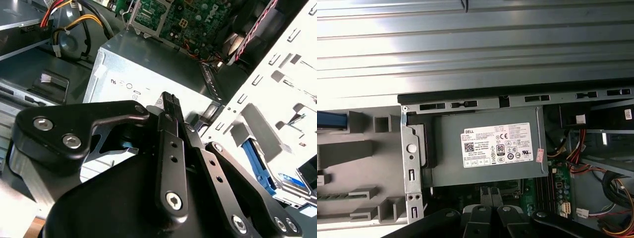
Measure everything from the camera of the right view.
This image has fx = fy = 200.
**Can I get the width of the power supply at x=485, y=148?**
I'd estimate 3.0 inches.

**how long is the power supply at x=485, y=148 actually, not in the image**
Around 4.8 inches, longest side.

